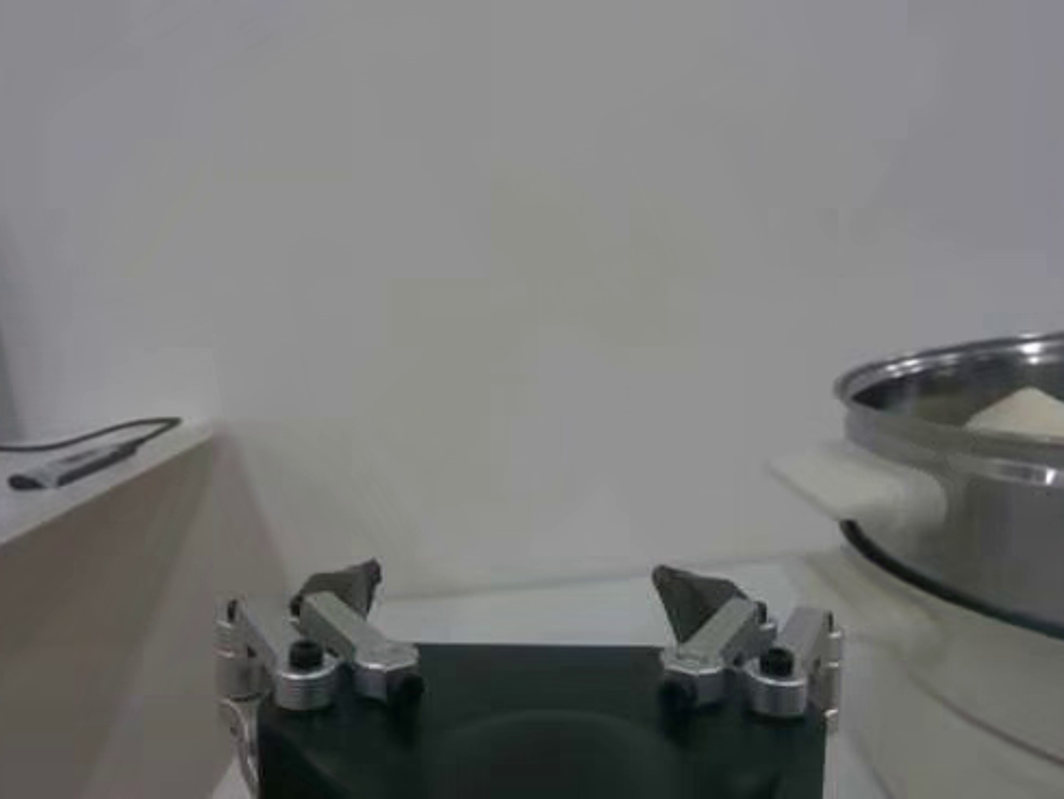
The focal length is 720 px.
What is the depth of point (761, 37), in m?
0.617
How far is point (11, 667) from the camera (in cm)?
75.8
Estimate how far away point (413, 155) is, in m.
0.655
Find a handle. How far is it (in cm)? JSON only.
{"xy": [878, 496], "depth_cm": 30.3}
